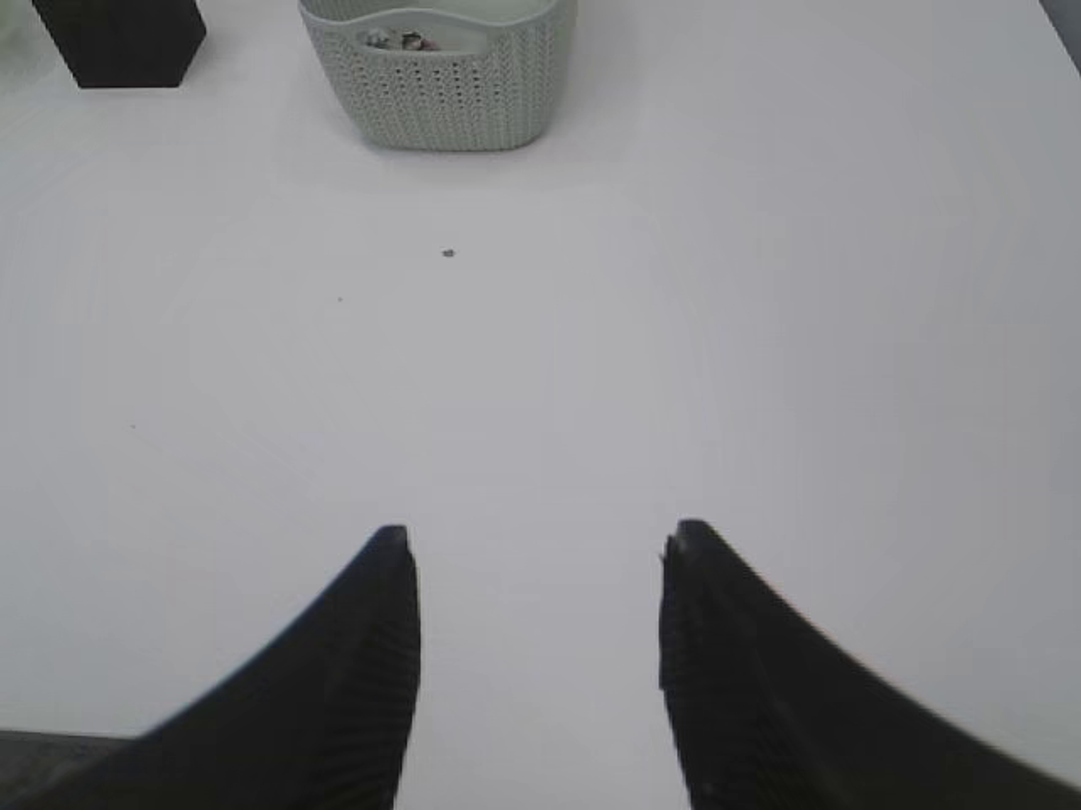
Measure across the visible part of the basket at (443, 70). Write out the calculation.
True size ≈ 13.8 cm
Edge pixels: (325, 75), (564, 75)
Size in pixels = 564 − 325 = 239 px
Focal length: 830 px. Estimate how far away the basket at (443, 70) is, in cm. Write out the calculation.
Depth = focal length × true size ÷ size in pixels = 830 × 13.8 ÷ 239 = 47.9 cm
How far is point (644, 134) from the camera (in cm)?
51.1
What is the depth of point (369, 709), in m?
0.089
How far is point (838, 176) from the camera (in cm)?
47.8
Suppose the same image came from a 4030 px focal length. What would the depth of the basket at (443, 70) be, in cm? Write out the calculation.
Depth = focal length × true size ÷ size in pixels = 4030 × 13.8 ÷ 239 = 232.7 cm
